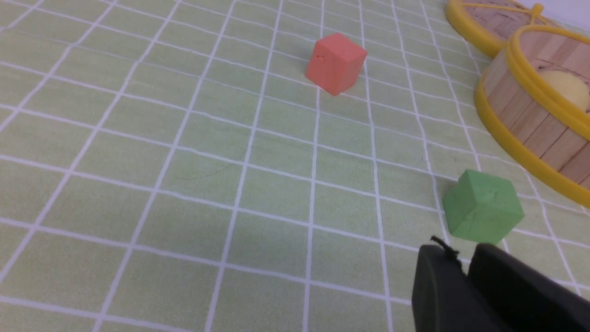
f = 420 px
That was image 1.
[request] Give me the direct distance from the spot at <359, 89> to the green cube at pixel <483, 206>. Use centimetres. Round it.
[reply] 17 cm
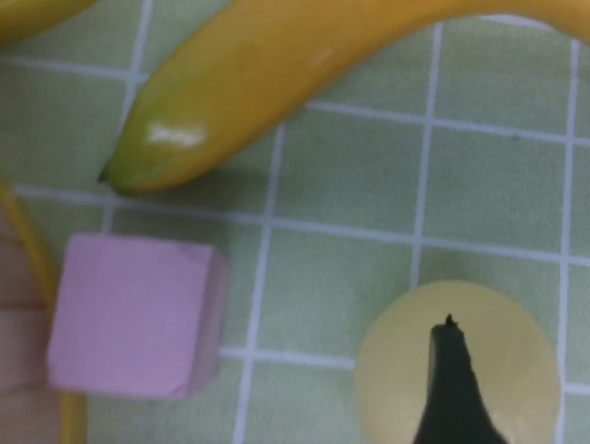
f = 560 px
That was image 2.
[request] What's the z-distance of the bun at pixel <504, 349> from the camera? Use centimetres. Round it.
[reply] 14 cm
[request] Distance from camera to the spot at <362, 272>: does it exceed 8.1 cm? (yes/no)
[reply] yes
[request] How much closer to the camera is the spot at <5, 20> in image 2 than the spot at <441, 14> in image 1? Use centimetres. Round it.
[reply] 42 cm
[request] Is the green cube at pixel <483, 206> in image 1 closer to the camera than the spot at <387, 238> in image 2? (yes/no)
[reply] no
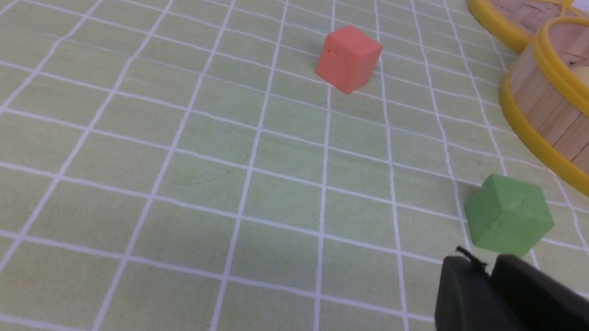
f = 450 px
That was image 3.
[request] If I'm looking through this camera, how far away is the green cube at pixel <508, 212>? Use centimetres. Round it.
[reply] 27 cm
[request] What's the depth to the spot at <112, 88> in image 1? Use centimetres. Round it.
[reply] 30 cm
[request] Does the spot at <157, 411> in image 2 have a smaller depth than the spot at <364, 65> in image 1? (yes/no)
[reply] yes
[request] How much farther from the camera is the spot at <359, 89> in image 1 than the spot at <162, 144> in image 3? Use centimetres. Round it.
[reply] 11 cm
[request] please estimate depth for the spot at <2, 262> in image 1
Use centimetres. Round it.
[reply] 20 cm
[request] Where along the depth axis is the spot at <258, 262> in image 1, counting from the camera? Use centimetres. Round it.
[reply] 23 cm
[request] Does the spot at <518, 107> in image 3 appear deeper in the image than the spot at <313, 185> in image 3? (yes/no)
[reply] yes
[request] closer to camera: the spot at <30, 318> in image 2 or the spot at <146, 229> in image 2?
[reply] the spot at <30, 318> in image 2
